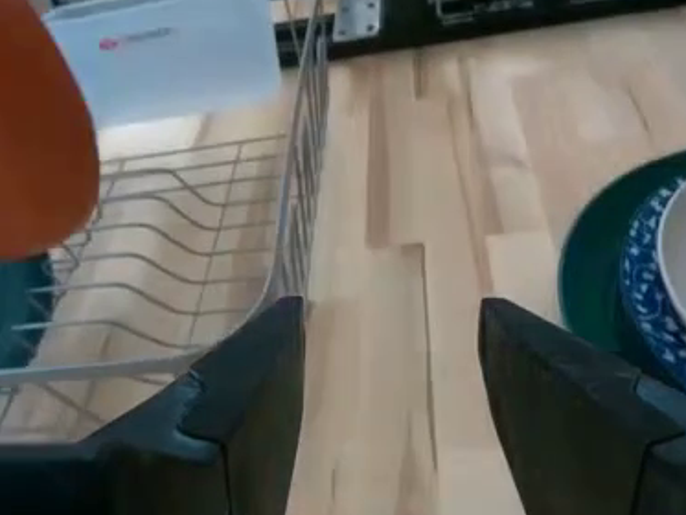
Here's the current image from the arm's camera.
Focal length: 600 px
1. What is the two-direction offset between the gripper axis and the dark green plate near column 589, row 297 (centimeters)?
right 12.9; down 10.1
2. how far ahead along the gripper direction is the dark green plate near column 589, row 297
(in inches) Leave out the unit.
8.0
